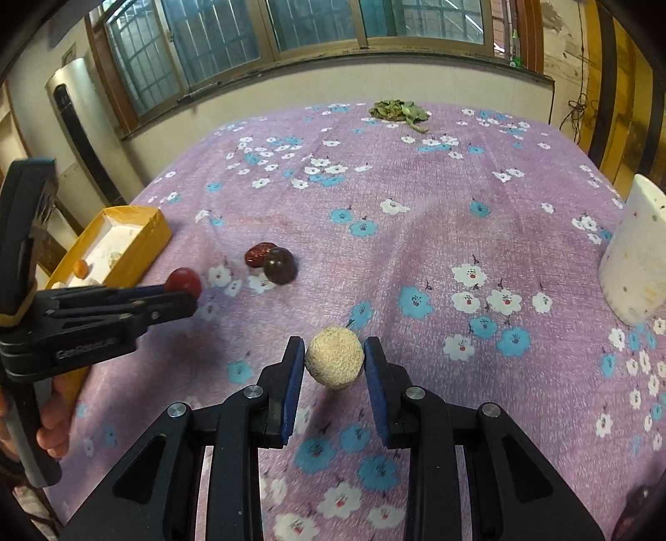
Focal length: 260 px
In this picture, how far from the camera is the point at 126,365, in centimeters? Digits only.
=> 17.0
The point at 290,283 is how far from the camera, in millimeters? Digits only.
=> 192
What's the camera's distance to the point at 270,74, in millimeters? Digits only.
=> 919
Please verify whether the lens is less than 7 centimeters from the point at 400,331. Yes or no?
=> no
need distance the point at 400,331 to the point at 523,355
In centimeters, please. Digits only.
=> 8.7
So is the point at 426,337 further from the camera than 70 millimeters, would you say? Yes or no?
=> yes
